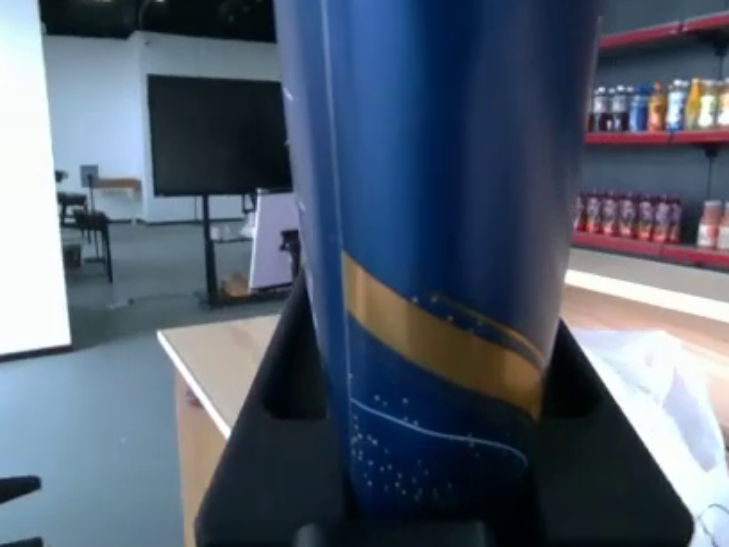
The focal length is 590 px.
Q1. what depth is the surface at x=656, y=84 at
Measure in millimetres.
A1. 2179 millimetres

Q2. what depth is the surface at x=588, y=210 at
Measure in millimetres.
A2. 2560 millimetres

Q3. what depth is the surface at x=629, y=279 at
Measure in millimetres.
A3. 714 millimetres

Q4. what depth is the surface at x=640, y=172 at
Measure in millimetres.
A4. 2453 millimetres

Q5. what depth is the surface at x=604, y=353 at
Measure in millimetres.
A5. 485 millimetres

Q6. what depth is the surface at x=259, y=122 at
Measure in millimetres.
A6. 4336 millimetres

